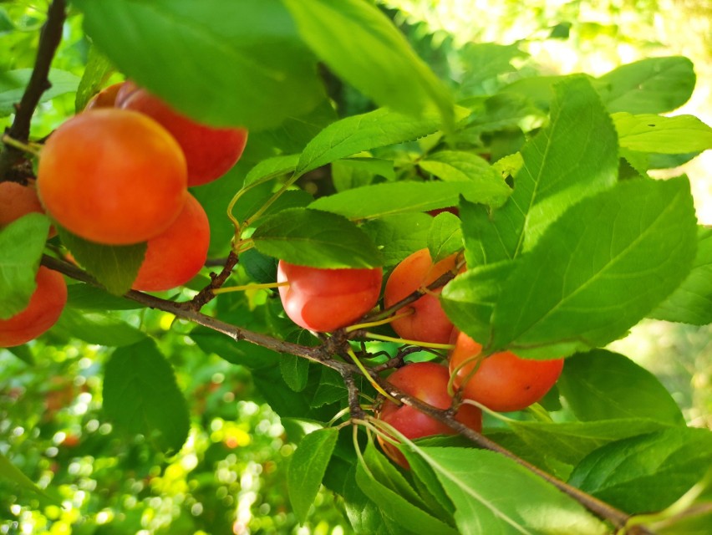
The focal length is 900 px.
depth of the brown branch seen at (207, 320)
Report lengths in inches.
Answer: ~9.7 in.
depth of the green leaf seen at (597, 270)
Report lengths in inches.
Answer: ~7.8 in.
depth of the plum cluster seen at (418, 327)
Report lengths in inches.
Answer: ~9.7 in.
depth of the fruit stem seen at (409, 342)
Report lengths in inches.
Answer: ~9.2 in.
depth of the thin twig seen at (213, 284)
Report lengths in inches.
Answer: ~9.6 in.
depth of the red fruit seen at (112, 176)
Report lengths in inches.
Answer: ~6.9 in.
